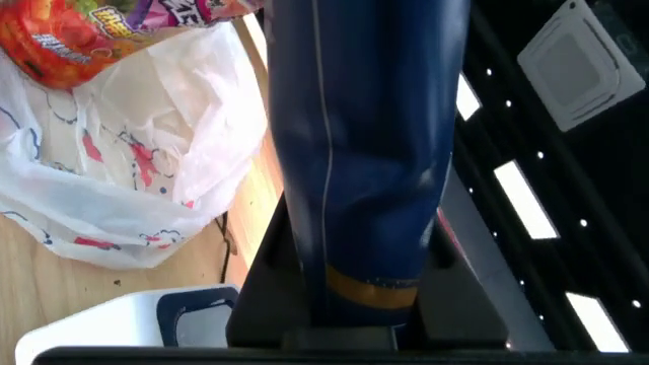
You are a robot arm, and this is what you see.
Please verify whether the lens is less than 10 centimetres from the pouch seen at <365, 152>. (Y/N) Y
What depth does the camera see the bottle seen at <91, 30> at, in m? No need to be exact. Its depth is about 0.23 metres.
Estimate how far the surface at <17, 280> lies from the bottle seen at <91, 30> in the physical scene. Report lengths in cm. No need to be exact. Around 17 centimetres, point to point.
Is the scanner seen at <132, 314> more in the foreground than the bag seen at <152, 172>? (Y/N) Y
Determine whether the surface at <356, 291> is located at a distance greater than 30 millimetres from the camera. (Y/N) Y
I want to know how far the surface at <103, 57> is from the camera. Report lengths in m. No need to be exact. Somewhere near 0.24 metres.
